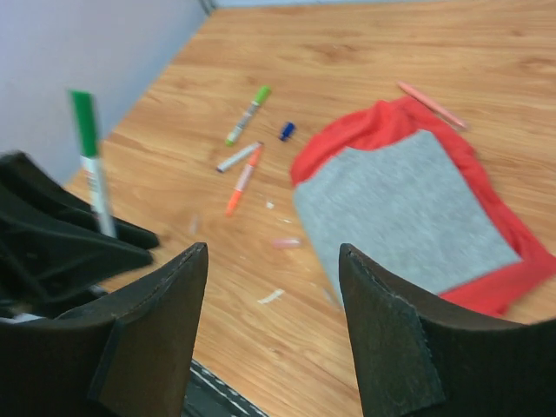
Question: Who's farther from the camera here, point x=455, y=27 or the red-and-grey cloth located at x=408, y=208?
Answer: Point x=455, y=27.

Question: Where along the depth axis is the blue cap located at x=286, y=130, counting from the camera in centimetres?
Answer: Approx. 54.8cm.

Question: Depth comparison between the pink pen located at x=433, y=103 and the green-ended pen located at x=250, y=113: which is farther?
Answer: The green-ended pen.

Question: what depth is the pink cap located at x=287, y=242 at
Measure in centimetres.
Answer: Approx. 44.5cm.

